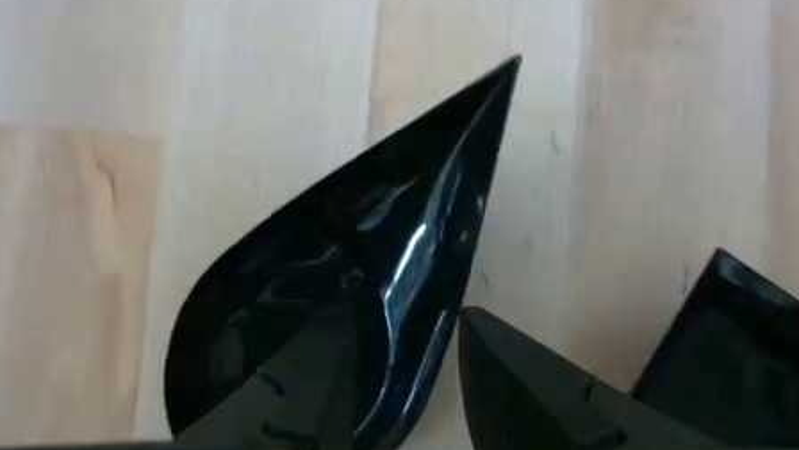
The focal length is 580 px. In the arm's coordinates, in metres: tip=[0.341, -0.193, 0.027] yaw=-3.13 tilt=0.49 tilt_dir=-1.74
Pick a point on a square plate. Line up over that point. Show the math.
Square plate: at (767, 370)
Going straight down, the gripper lands at: (406, 327)
Gap right in the image ≈ 0.079 m
Gap up in the image ≈ -0.010 m
Image right, in the arm's axes = (cos(yaw), sin(yaw)) = (cos(-3.13), sin(-3.13)) = (-1.000, -0.012)
Image up, in the arm's axes = (-sin(yaw), cos(yaw)) = (0.012, -1.000)
Move = gap right · image right + gap up · image up = 0.079 · (-1.000, -0.012) + (-0.010) · (0.012, -1.000) = (-0.079, 0.009) m
Target = tip + move = (0.341, -0.193) + (-0.079, 0.009) = (0.262, -0.184) m
Length of the move = √((-0.079)² + 0.009²) = 0.080 m
Already lined up (within 0.02 m)? 0.080 ≥ 0.02, so no
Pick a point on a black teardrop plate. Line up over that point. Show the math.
Black teardrop plate: at (320, 288)
Going straight down, the gripper lands at: (406, 327)
Gap right in the image ≈ -0.018 m
Gap up in the image ≈ 0.008 m
Image right, in the arm's axes = (cos(yaw), sin(yaw)) = (cos(-3.13), sin(-3.13)) = (-1.000, -0.012)
Image up, in the arm's axes = (-sin(yaw), cos(yaw)) = (0.012, -1.000)
Move = gap right · image right + gap up · image up = -0.018 · (-1.000, -0.012) + 0.008 · (0.012, -1.000) = (0.018, -0.008) m
Target = tip + move = (0.341, -0.193) + (0.018, -0.008) = (0.359, -0.201) m
Length of the move = √(0.018² + (-0.008)²) = 0.01970 m
Already lined up (within 0.02 m)? 0.01970 < 0.02, so yes
